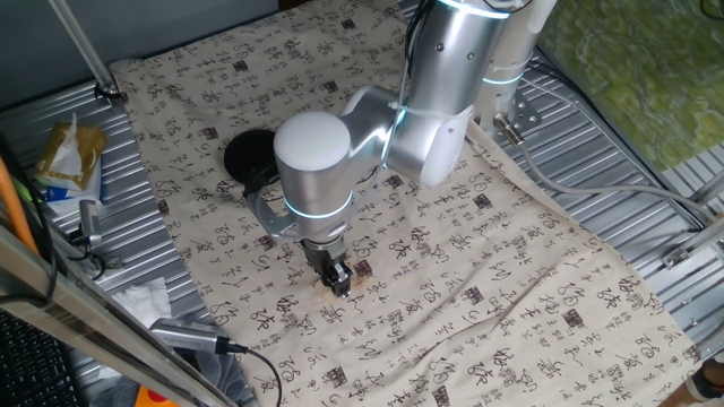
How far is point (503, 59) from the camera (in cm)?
102.0
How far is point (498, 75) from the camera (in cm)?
106.0
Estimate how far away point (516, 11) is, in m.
0.923
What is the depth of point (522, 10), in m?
0.913
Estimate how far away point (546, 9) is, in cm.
90.3
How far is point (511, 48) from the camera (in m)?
0.994
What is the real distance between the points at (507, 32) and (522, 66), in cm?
10.9
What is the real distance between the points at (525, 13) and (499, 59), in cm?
12.1
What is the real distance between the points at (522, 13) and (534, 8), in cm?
2.7
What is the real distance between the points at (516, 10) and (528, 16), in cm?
2.4
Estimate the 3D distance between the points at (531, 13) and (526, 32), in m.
0.054
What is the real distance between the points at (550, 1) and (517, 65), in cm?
16.8
